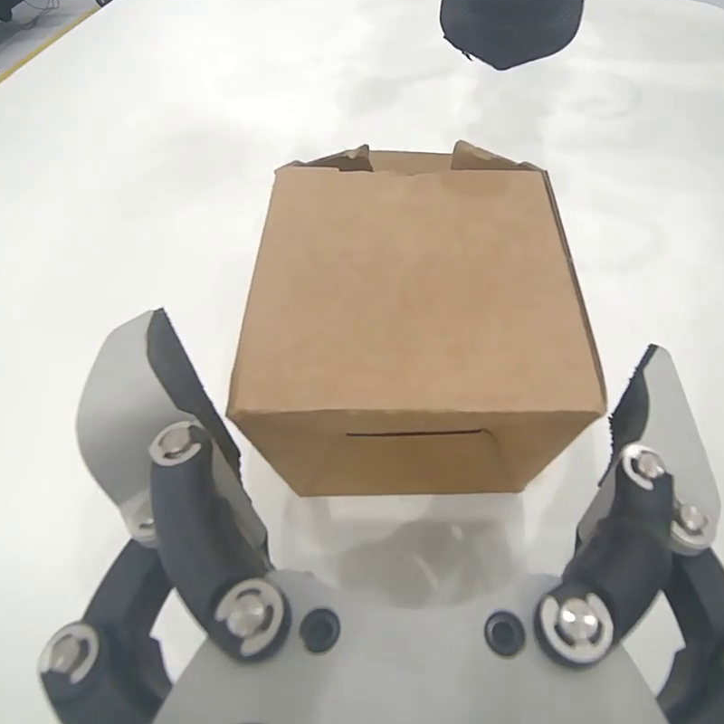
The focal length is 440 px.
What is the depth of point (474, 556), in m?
0.146
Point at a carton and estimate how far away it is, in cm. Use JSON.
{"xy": [404, 295], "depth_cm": 9.8}
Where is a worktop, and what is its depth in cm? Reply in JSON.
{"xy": [85, 203], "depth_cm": 23.6}
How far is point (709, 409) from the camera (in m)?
0.179
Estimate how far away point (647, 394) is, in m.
0.101
